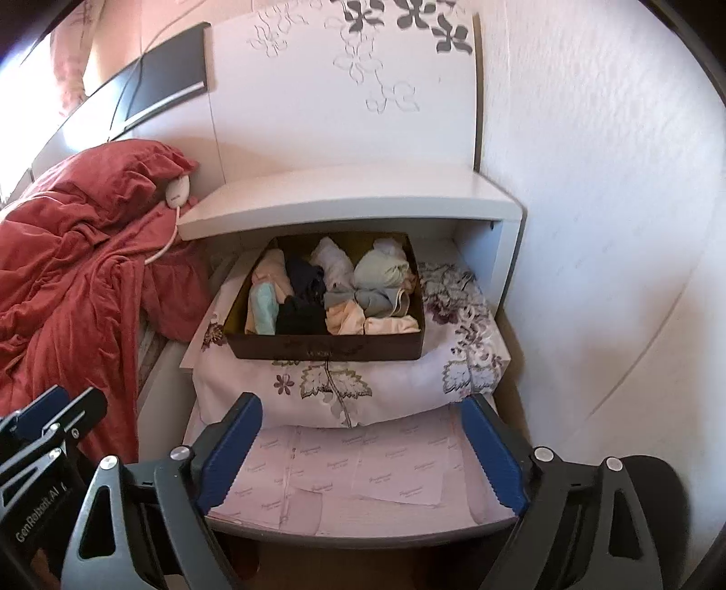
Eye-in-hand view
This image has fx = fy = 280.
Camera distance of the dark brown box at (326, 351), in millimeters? I'd estimate 364 millimeters.
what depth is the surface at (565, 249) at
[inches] It's about 10.7 inches away.
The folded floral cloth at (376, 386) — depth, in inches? Depth: 14.1 inches.
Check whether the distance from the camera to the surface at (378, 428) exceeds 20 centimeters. yes
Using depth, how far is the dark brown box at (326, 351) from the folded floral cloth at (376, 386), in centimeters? Just about 8.0 centimeters.
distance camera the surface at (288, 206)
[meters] About 0.353 meters.
